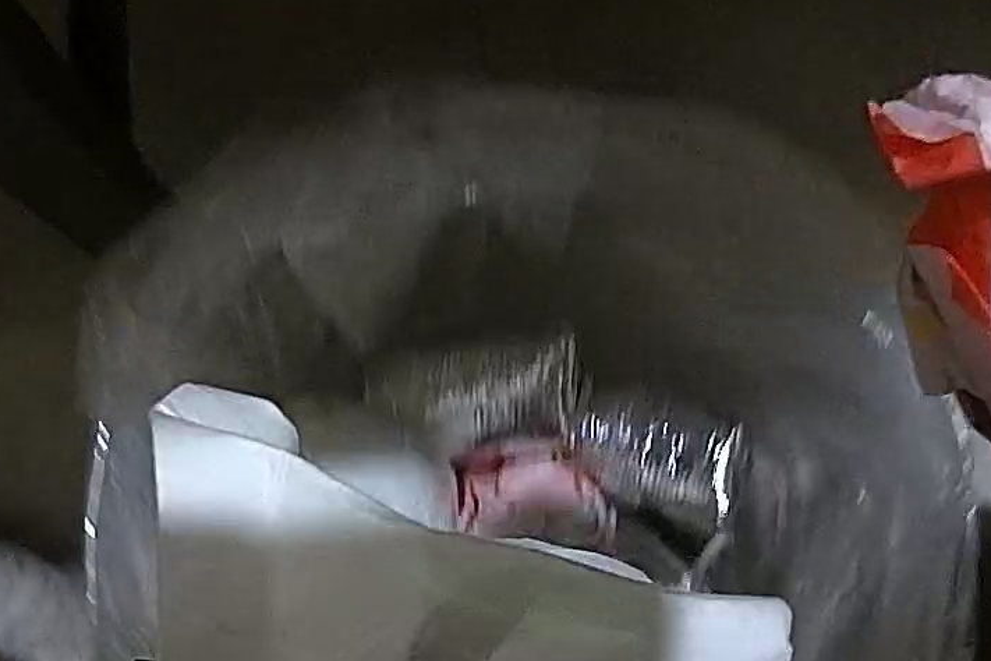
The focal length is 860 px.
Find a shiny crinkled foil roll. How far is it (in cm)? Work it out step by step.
Position in the image: (457, 398)
Edges: (386, 412), (581, 385)
Size in pixels = √((581 - 386)² + (412 - 385)²) = 197 px
Physical size ≈ 7.6 cm
Depth = focal length · physical size / size in pixels = 860 · 7.6 / 197 = 33.2 cm
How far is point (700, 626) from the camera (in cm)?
9.2
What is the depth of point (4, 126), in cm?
17.3
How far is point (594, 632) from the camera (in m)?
0.092
